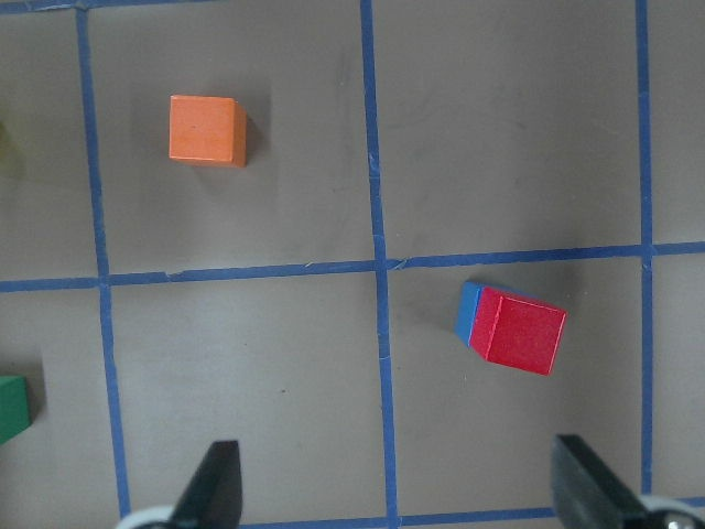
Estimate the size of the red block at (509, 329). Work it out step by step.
Physical span ≈ 6.1 cm
Edges: (475, 320), (558, 342)
Span in pixels = sqrt((558 - 475)^2 + (342 - 320)^2) = 86 px
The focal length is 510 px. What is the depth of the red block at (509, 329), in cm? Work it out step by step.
Distance from the camera = focal length * physical span / span in pixels = 510 * 6.1 / 86 = 36.2 cm
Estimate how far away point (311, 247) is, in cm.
45.0
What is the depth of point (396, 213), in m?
0.448
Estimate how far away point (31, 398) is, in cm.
45.9
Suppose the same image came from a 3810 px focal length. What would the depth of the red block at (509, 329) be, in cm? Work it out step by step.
Distance from the camera = focal length * physical span / span in pixels = 3810 * 6.1 / 86 = 270.2 cm
